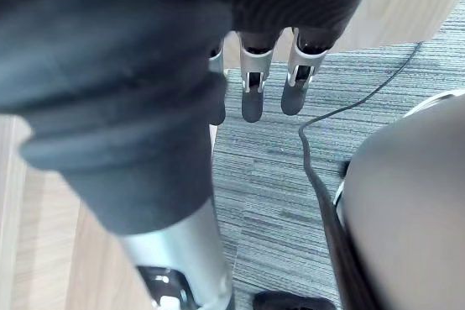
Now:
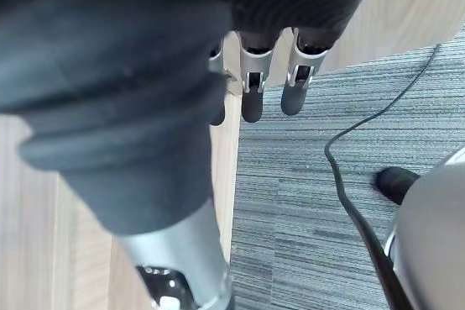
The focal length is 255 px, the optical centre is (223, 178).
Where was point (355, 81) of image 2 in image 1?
[337, 71]
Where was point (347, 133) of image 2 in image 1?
[324, 121]
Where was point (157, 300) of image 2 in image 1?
on the gripper
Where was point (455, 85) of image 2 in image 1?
[429, 85]
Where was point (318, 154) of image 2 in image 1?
[294, 138]
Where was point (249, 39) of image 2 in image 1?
on the gripper
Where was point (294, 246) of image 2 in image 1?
[260, 225]
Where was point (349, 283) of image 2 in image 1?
[307, 264]
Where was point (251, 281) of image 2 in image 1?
hidden
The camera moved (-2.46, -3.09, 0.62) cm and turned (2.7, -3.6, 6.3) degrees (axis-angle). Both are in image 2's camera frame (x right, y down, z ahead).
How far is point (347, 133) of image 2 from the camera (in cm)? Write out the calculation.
Same point in image 1: (324, 121)
Lens distortion: small
Without the rotation = (324, 121) rotated by (-2.7, 3.6, -6.3) degrees = (335, 120)
Disparity in y = 120 - 133 = -13 px
Pixels from centre = 120 - 178 = -58 px
Depth = (focal length * move down - pixels from centre * move ahead) / disparity = (255 * (-3.09) - (-58) * 0.62) / (-13) = (-787.95 - (-35.96)) / (-13) = -751.99 / (-13) = 57.8 cm
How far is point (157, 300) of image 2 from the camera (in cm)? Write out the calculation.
Same point in image 1: it moves with the camera, so can't triangulate
Depth: about 6.3 cm
